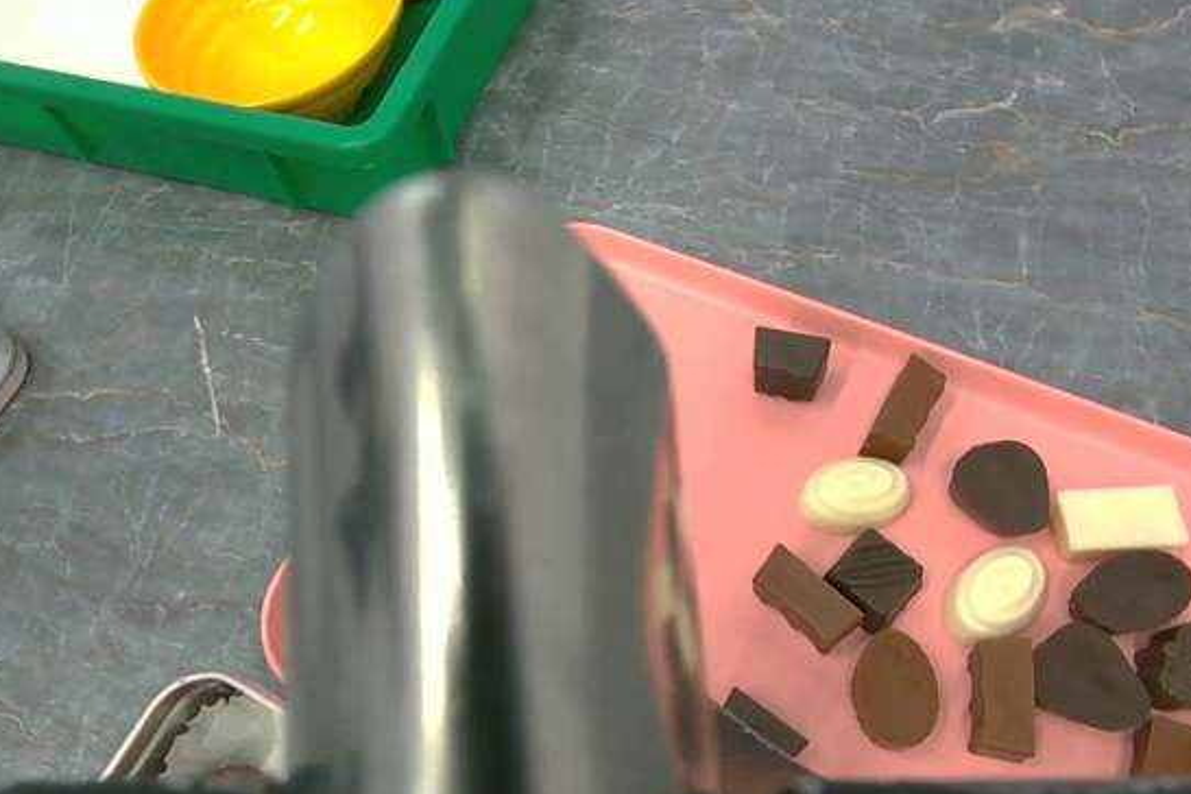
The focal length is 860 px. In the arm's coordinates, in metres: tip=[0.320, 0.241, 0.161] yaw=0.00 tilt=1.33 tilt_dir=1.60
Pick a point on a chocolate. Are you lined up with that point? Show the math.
Chocolate: pixel (893, 683)
Going straight down, the gripper lands at: (622, 767)
Gap right in the picture ≈ 0.086 m
Gap up in the picture ≈ 0.020 m
Picture right, in the arm's axes = (cos(yaw), sin(yaw)) = (cos(0.00), sin(0.00)) = (1.000, 0.000)
Picture up, in the arm's axes = (-sin(yaw), cos(yaw)) = (0.000, 1.000)
Move = gap right · picture right + gap up · picture up = 0.086 · (1.000, 0.000) + 0.020 · (0.000, 1.000) = (0.086, 0.020) m
New position = tip + move = (0.320, 0.241) + (0.086, 0.020) = (0.406, 0.261) m
Length of the move = √(0.086² + 0.020²) = 0.088 m
Lined up (within 0.02 m)? 0.088 ≥ 0.02, so no
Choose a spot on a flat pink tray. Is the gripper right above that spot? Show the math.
Flat pink tray: pixel (742, 474)
Going straight down, the gripper lands at: (622, 767)
Gap right in the picture ≈ 0.048 m
Gap up in the picture ≈ 0.102 m
Picture right, in the arm's axes = (cos(yaw), sin(yaw)) = (cos(0.00), sin(0.00)) = (1.000, 0.000)
Picture up, in the arm's axes = (-sin(yaw), cos(yaw)) = (0.000, 1.000)
Move = gap right · picture right + gap up · picture up = 0.048 · (1.000, 0.000) + 0.102 · (0.000, 1.000) = (0.048, 0.102) m
New position = tip + move = (0.320, 0.241) + (0.048, 0.102) = (0.368, 0.343) m
Length of the move = √(0.048² + 0.102²) = 0.113 m
Lined up (within 0.02 m)? 0.113 ≥ 0.02, so no
